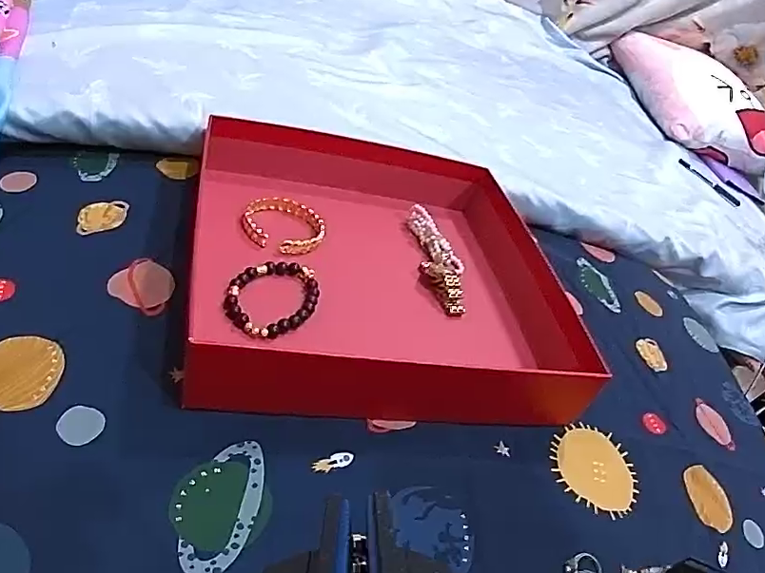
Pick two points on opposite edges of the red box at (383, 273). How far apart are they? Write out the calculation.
Physical size ≈ 24.9 cm
Endpoints: (191, 261), (559, 284)
Apparent size = √((559 − 191)² + (284 − 261)²) = 369 px
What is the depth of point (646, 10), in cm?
102.1
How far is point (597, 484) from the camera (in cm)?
33.5
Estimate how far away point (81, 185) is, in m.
0.39
